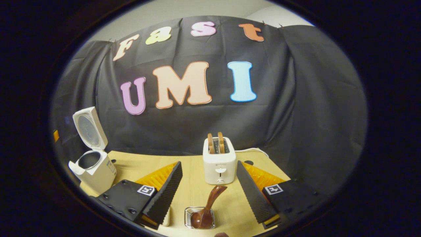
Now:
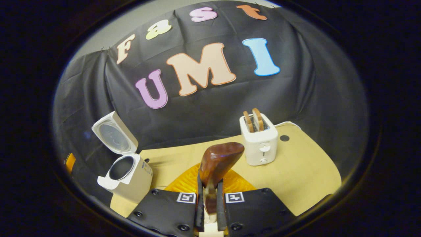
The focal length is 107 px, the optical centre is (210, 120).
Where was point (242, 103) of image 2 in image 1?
[213, 125]
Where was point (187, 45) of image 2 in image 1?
[176, 59]
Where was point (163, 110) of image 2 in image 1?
[139, 118]
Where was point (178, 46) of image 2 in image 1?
[168, 59]
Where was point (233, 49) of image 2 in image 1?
[216, 70]
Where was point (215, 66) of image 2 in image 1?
[195, 86]
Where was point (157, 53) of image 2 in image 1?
[148, 60]
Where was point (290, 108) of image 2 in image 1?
[260, 136]
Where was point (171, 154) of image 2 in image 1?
[136, 161]
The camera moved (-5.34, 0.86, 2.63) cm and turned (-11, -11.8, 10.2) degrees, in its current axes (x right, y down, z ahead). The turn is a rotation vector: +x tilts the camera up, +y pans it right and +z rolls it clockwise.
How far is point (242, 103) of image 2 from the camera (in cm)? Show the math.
In image 1: (213, 125)
Lens distortion: small
With the camera's turn undone = (213, 125) rotated by (11, 11.8, -10.2) degrees = (235, 102)
Parallax in x = 235 − 242 = -7 px, too small to triangulate
Estimated depth ≈ 62.8 cm
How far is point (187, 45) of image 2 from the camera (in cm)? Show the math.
In image 1: (176, 59)
Lens distortion: too large to triangulate
Estimated depth ≈ 49.2 cm
